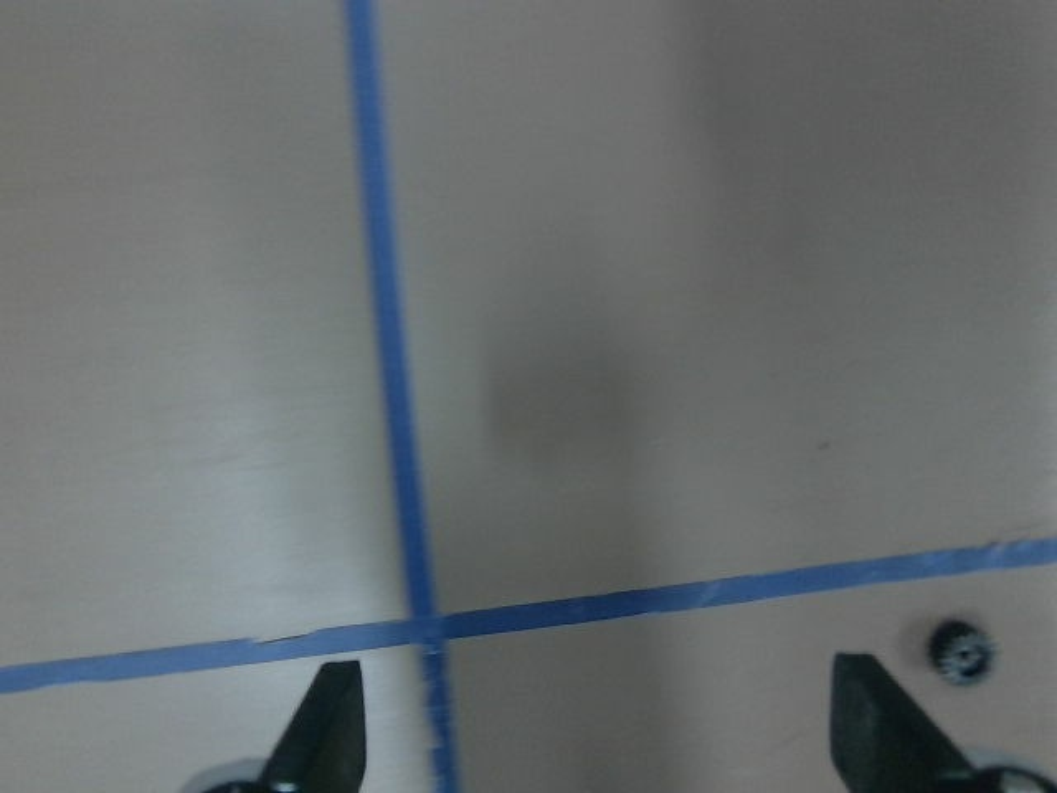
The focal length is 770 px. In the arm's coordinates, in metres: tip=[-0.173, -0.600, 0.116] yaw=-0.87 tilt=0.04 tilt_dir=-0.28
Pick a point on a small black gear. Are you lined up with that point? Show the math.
Small black gear: pixel (963, 651)
Spot straight below the gripper: (558, 526)
Error right in the image ≈ 0.153 m
Error up in the image ≈ -0.052 m
Image right, in the arm's axes = (cos(yaw), sin(yaw)) = (cos(-0.87), sin(-0.87)) = (0.645, -0.764)
Image up, in the arm's axes = (-sin(yaw), cos(yaw)) = (0.764, 0.645)
Move = error right × image right + error up × image up = 0.153 × (0.645, -0.764) + (-0.052) × (0.764, 0.645) = (0.059, -0.150) m
Target = tip + move = (-0.173, -0.600) + (0.059, -0.150) = (-0.114, -0.750) m
Distance to move = √(0.059² + (-0.150)²) = 0.161 m
Lined up (within 0.02 m)? 0.161 ≥ 0.02, so no
